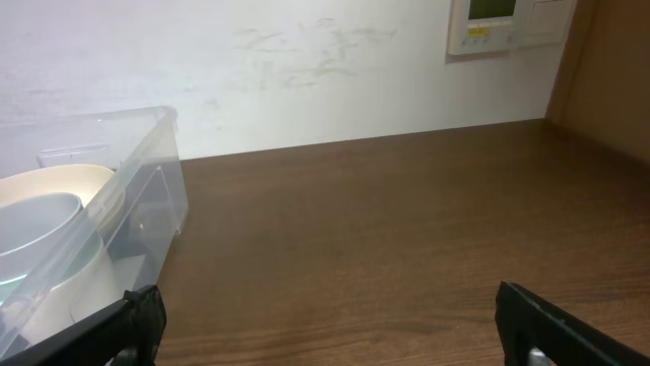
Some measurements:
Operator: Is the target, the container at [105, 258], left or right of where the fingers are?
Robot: From what I can see, left.
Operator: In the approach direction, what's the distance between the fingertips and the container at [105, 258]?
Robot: The container at [105, 258] is 10.9 centimeters ahead.
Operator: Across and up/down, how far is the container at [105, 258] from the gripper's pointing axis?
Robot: The gripper should go 15.0 centimeters left and 7.0 centimeters down.
